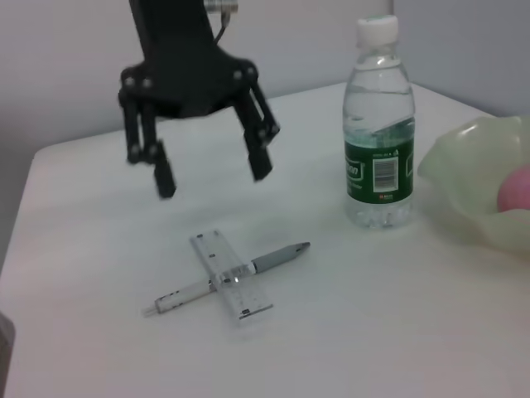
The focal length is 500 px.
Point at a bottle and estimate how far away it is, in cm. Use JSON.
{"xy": [378, 111], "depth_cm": 40.3}
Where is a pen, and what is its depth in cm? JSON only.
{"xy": [170, 302], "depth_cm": 38.5}
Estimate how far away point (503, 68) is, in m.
0.633
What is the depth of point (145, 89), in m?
0.333
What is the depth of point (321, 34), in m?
0.829
